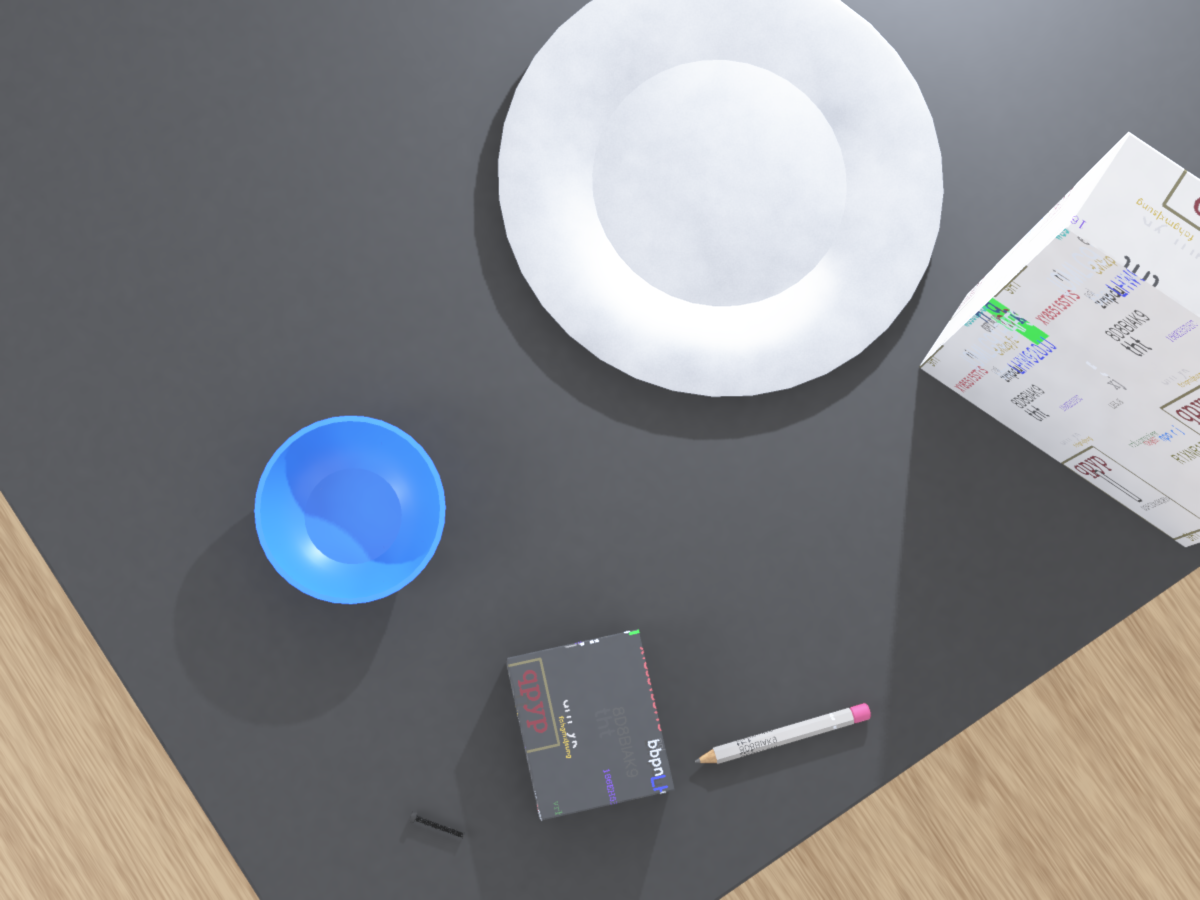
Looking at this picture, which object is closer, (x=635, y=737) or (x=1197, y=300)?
(x=1197, y=300)

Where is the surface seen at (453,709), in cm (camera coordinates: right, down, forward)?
(-8.3, 14.7, 118.8)

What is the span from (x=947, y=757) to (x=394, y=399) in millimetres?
1067

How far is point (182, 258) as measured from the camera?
122.0 cm

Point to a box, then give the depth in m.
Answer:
(589, 724), 1.160 m

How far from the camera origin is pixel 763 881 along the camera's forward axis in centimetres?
208.0

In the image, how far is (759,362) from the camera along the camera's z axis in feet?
3.995

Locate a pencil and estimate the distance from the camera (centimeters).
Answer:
(786, 734), 118.8 centimeters

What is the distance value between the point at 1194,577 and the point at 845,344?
3.490 ft

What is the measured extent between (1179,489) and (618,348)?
0.323m

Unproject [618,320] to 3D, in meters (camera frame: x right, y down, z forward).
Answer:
(0.011, -0.075, 1.218)

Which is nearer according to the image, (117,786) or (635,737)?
(635,737)

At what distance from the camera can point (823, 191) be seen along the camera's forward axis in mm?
1246

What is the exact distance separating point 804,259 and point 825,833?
3.255 ft

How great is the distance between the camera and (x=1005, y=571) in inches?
48.01

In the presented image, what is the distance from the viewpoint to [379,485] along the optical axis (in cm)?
120.2

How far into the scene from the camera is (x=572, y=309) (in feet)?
3.986

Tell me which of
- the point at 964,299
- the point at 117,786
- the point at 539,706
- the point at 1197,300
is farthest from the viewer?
the point at 117,786

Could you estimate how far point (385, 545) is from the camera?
1.196 metres
